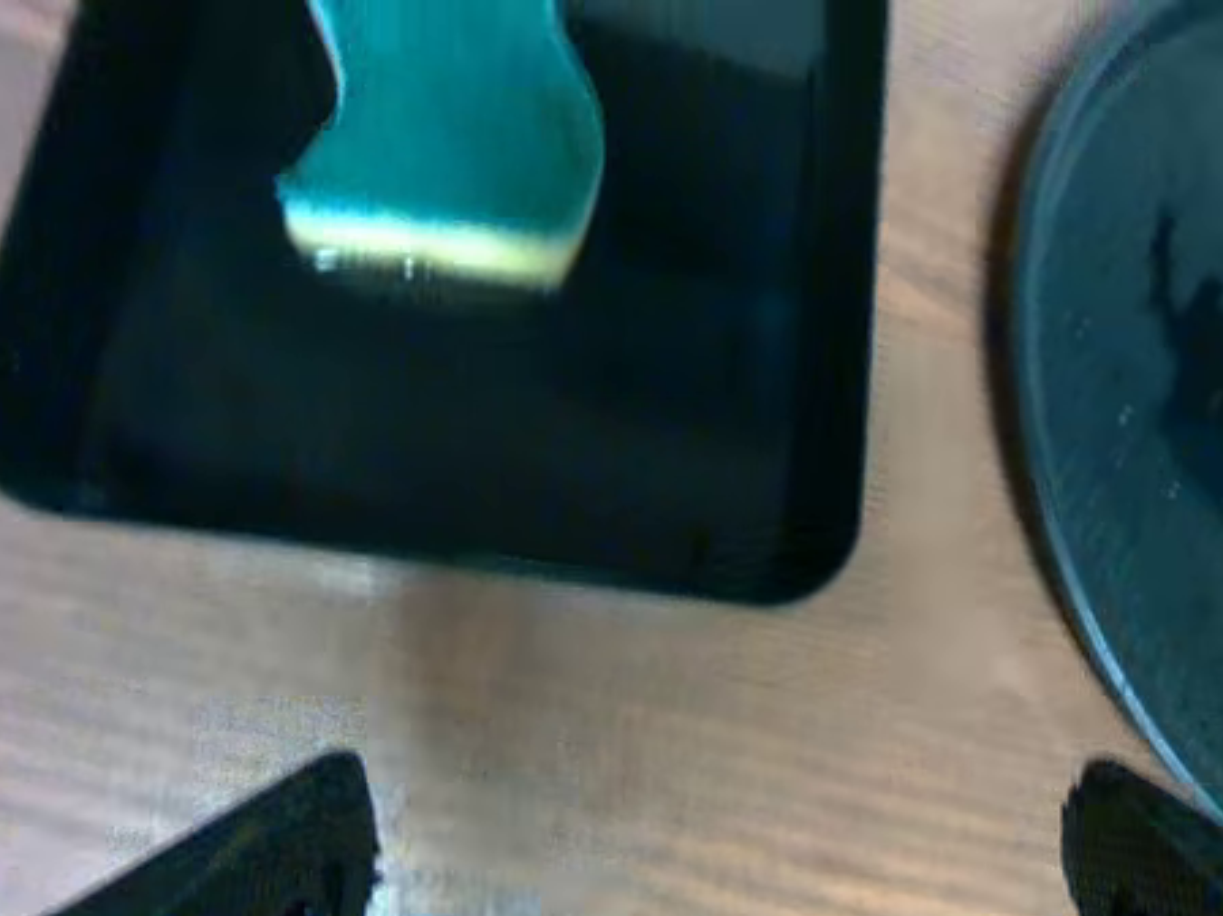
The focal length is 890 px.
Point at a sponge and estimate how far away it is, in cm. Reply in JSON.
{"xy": [438, 188], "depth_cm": 21.0}
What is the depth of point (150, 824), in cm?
19.4
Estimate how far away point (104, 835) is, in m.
0.192
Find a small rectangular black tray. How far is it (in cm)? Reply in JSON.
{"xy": [610, 433], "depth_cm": 23.8}
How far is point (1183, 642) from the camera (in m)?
0.270
